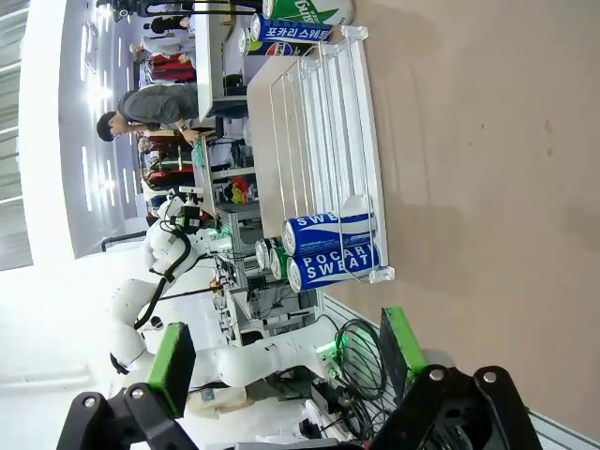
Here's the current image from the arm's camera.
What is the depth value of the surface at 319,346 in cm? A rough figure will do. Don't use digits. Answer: One hundred one centimetres.
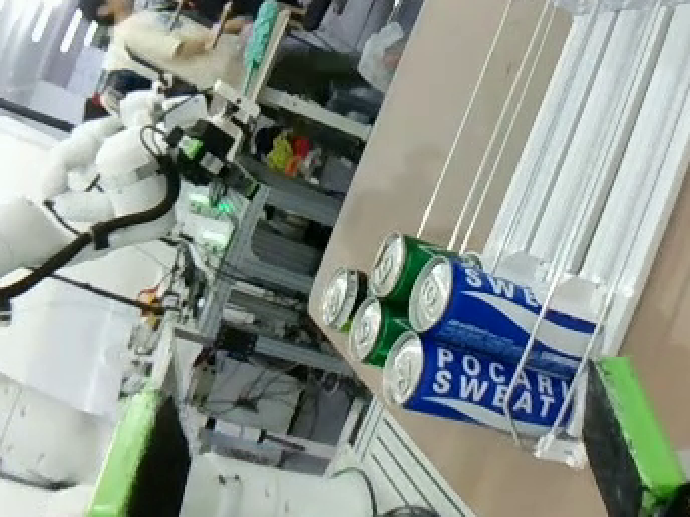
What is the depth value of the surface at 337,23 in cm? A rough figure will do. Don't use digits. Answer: Four hundred thirty-seven centimetres.
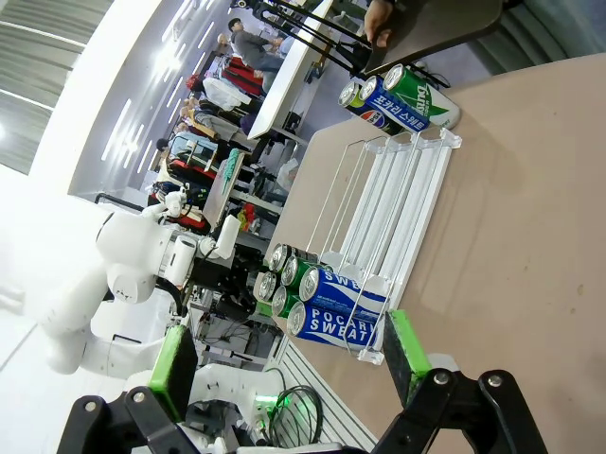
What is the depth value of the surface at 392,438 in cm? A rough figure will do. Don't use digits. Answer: Eight centimetres.
